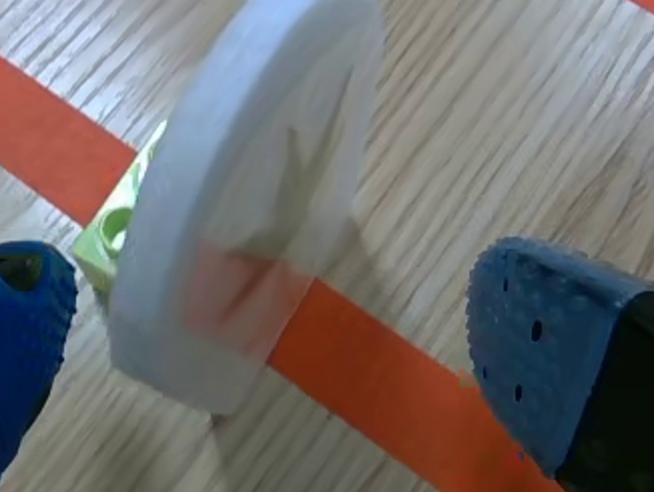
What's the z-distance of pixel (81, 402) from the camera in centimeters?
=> about 14.9 cm
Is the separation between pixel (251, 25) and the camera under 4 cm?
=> no
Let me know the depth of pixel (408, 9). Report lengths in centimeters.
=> about 18.0 cm
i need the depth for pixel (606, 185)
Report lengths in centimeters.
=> about 17.1 cm
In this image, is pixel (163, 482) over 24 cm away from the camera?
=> no
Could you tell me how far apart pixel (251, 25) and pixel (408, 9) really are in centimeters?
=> about 10.5 cm
